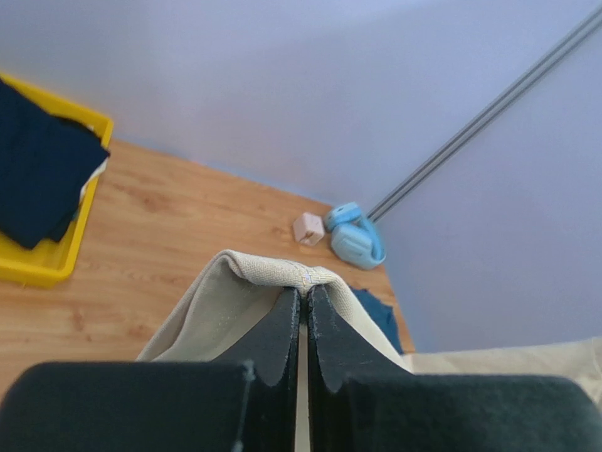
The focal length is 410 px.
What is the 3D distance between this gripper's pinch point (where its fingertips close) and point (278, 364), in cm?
7.7

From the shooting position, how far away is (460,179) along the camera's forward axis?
3.609 ft

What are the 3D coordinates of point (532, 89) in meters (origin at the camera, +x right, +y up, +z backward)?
(0.572, 0.338, -0.996)

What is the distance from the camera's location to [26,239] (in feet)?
1.948

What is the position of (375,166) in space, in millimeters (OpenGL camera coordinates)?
(210, 165, -1139)

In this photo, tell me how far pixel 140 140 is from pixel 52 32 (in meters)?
0.260

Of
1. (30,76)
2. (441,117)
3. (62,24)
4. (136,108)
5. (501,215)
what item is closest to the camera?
(62,24)

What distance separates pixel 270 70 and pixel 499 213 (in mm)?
635

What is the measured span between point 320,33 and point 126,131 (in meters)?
0.448

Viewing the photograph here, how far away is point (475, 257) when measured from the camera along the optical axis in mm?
1004

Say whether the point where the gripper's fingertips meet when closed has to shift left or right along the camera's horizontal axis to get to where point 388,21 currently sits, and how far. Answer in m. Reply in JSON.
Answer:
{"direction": "right", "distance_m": 0.170}

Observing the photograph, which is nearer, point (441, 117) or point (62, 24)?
point (62, 24)

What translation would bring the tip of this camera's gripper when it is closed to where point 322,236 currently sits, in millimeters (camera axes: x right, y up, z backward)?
(50, -7, -857)

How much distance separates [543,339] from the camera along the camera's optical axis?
32.61 inches

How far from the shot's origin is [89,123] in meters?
0.783

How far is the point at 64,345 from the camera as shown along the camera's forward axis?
1.879ft

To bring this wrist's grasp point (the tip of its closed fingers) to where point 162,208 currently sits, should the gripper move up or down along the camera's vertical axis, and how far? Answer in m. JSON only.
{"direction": "up", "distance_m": 0.055}

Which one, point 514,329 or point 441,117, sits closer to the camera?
point 514,329

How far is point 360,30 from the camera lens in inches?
31.53

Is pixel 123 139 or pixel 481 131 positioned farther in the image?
pixel 481 131

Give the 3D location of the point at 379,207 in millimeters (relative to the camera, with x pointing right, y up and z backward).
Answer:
(249, 58, -1286)

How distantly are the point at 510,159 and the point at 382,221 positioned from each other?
1.364 feet

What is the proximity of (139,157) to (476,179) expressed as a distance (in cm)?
82.7

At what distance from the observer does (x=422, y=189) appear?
1.193 metres

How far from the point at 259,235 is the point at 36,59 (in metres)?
0.532

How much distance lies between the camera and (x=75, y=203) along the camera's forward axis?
2.144 ft

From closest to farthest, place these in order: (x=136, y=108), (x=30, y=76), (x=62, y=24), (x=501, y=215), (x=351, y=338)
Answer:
(x=351, y=338) < (x=62, y=24) < (x=30, y=76) < (x=136, y=108) < (x=501, y=215)
